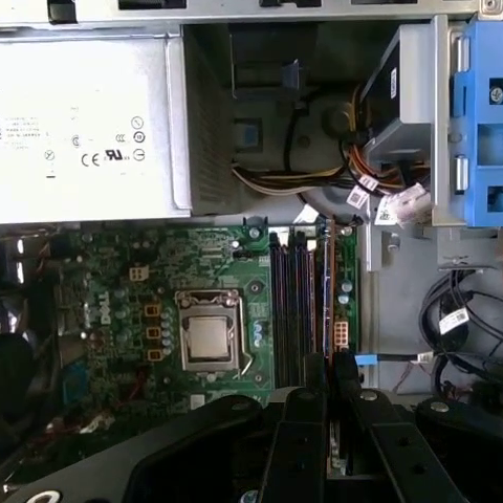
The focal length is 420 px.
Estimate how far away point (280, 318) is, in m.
0.327
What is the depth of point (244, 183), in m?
0.331
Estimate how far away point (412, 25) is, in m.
0.171
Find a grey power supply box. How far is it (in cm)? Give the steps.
Location: (94, 125)
Edges: (94, 30), (100, 219)
Span in the image = √((100 - 94)² + (219 - 30)²) = 189 px
True span ≈ 7.9 cm
Distance from the camera = focal length × true span / span in the image = 420 × 7.9 / 189 = 17.6 cm
